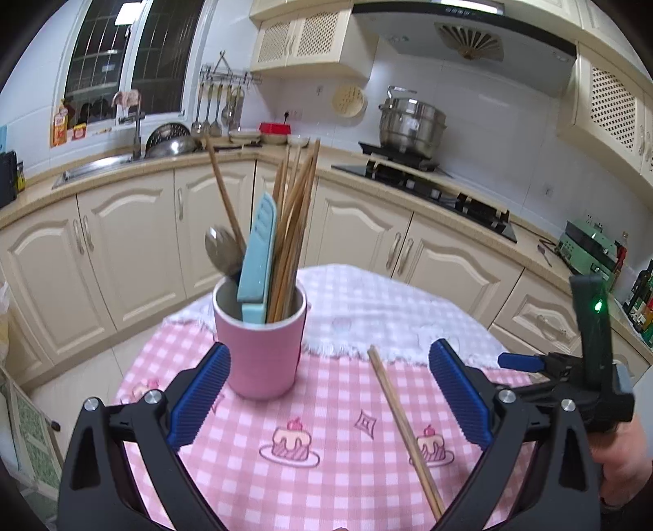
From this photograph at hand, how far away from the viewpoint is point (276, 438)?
0.645 ft

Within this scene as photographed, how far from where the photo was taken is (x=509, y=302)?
0.65 m

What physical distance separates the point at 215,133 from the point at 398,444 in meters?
1.78

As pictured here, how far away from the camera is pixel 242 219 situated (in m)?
1.24

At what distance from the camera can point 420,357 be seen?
12.25 inches

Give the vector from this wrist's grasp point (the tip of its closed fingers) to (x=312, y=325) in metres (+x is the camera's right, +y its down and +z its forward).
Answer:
(-0.022, 0.035, 0.202)

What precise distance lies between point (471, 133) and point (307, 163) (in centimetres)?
122.3

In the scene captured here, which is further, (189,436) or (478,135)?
(478,135)

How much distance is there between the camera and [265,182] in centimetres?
113.0

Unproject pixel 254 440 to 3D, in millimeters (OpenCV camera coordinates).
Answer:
(-69, 156, 189)

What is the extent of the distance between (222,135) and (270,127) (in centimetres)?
33.4

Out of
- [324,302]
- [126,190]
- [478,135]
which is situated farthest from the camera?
[478,135]

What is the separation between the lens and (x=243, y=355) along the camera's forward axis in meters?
0.19

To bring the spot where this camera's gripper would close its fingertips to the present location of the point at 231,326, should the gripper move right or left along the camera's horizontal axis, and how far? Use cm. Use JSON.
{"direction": "left", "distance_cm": 7.2}

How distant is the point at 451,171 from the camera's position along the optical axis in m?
1.12

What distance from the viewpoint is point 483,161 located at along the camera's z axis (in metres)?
1.00

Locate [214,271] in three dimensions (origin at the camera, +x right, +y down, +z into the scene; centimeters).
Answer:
(-61.7, -0.8, 125.7)

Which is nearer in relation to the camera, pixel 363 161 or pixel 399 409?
pixel 399 409

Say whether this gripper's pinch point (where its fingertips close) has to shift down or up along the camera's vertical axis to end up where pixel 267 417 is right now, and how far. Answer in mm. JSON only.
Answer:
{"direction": "down", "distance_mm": 107}

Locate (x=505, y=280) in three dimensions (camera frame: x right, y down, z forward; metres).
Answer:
(0.549, 0.021, 0.641)

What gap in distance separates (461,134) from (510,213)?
1.539ft

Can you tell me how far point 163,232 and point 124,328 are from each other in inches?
20.21

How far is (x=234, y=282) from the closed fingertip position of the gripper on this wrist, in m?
0.13

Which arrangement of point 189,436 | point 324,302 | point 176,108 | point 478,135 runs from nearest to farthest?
1. point 189,436
2. point 324,302
3. point 478,135
4. point 176,108

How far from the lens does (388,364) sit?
0.977 feet

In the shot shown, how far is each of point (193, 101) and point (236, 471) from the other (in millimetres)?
1750

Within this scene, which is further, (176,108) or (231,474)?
(176,108)
